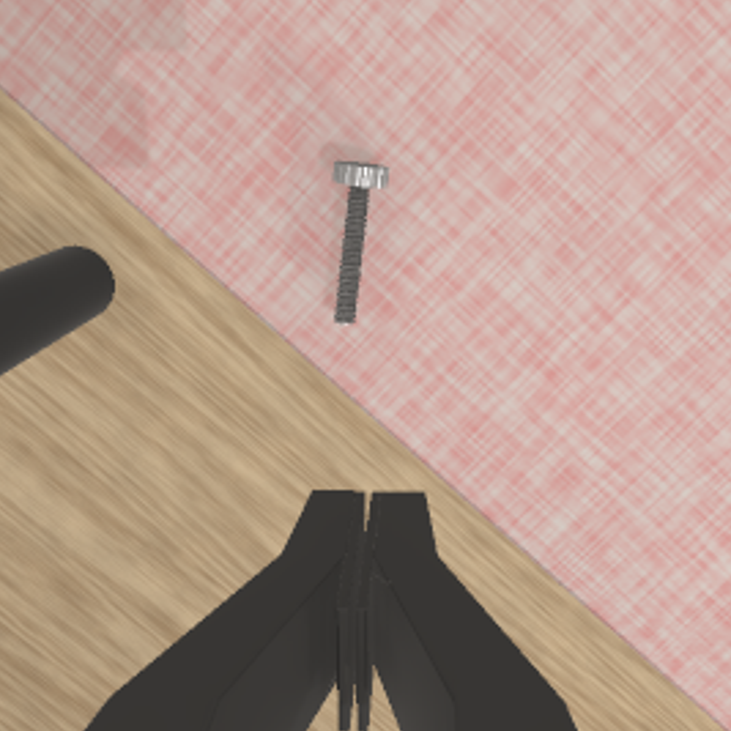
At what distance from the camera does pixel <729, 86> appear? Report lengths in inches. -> 11.6 inches
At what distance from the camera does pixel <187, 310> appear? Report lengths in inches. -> 42.2 inches
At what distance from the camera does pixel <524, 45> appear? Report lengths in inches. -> 11.7 inches
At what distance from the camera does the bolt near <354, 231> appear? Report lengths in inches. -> 12.1 inches
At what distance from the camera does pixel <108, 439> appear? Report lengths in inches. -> 44.4 inches
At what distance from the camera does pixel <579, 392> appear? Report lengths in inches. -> 13.1 inches
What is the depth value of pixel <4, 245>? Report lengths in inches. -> 42.0 inches
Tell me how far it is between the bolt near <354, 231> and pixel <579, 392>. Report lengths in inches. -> 4.1 inches
